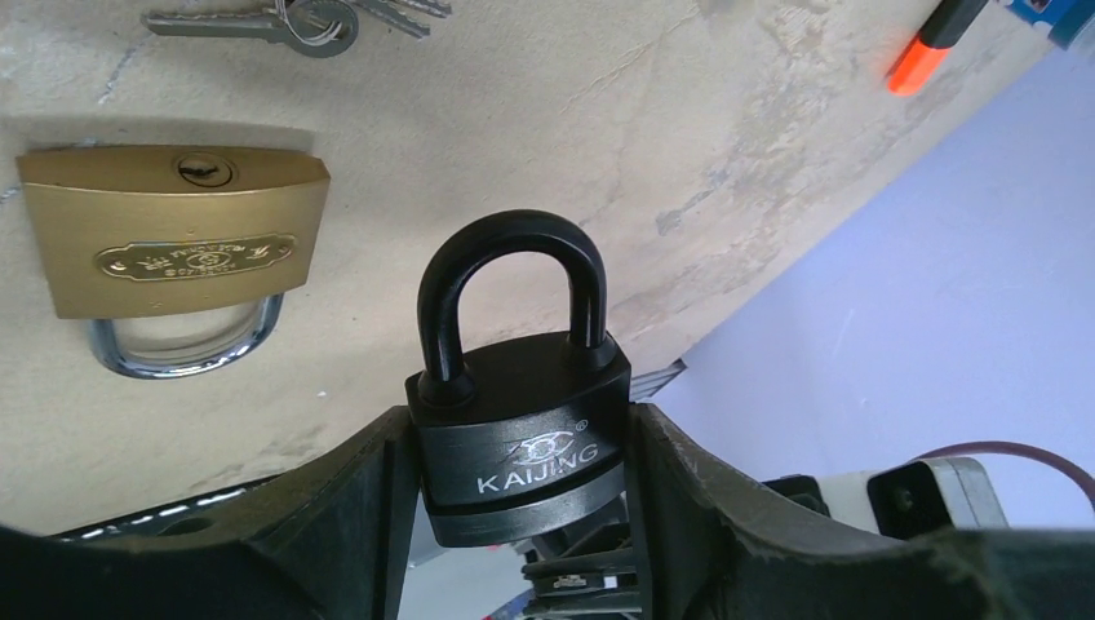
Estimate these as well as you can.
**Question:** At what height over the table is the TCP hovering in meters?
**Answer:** 0.098 m

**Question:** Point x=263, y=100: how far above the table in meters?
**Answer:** 0.000 m

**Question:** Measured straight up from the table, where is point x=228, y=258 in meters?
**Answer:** 0.017 m

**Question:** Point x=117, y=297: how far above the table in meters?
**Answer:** 0.017 m

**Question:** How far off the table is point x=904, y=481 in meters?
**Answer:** 0.179 m

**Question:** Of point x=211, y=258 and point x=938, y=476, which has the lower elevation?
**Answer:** Point x=211, y=258

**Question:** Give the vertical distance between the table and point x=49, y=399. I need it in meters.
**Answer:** 0.000 m

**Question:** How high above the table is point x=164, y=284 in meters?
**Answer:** 0.017 m

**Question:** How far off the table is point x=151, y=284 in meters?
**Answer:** 0.017 m

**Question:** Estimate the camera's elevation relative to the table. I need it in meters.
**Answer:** 0.134 m

